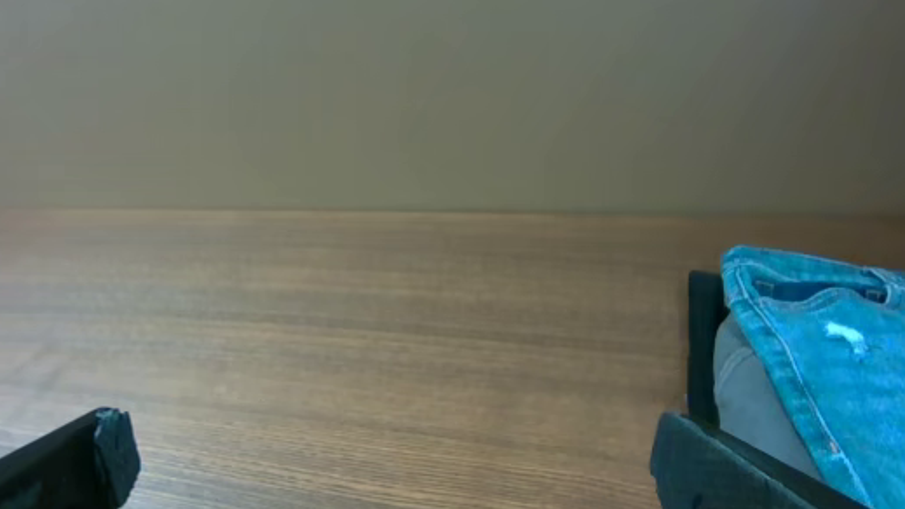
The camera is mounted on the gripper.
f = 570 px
Looking at the image, is the jeans at column 850, row 326 situated on the gripper's left or right? Answer in a sentence. Relative to my fingers, the jeans at column 850, row 326 are on my right.
How far should the end effector advance along its axis to be level with the jeans at column 850, row 326? (in cm) Answer in a sentence. The fingertips would draw even with the jeans at column 850, row 326 after a forward move of 21.0 centimetres.
